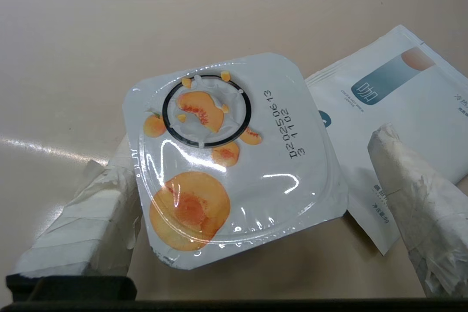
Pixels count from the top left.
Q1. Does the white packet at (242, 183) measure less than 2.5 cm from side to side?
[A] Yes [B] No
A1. [B] No

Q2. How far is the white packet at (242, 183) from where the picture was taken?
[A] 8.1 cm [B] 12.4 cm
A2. [A] 8.1 cm

